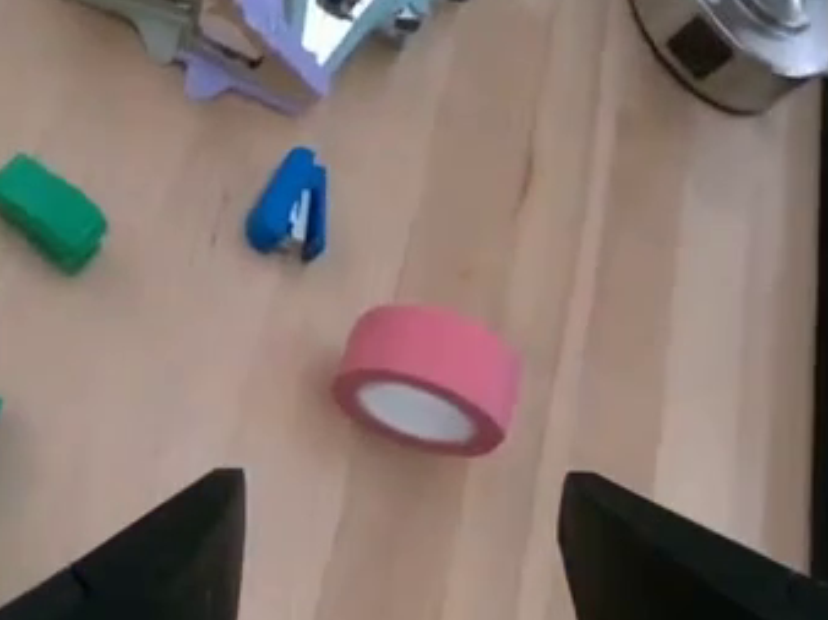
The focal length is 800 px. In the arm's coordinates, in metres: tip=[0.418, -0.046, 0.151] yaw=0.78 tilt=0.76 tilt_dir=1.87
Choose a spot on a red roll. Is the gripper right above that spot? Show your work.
Red roll: at (425, 388)
Where the gripper would land: (162, 571)
Offset right in the image ≈ 0.067 m
Offset up in the image ≈ 0.055 m
Image right, in the arm's axes = (cos(yaw), sin(yaw)) = (cos(0.78), sin(0.78)) = (0.711, 0.703)
Image up, in the arm's axes = (-sin(yaw), cos(yaw)) = (-0.703, 0.711)
Move = offset right × image right + offset up × image up = 0.067 × (0.711, 0.703) + 0.055 × (-0.703, 0.711) = (0.009, 0.086) m
New position = tip + move = (0.418, -0.046) + (0.009, 0.086) = (0.427, 0.040) m
Length of the move = √(0.009² + 0.086²) = 0.086 m
Lined up (within 0.02 m)? 0.086 ≥ 0.02, so no
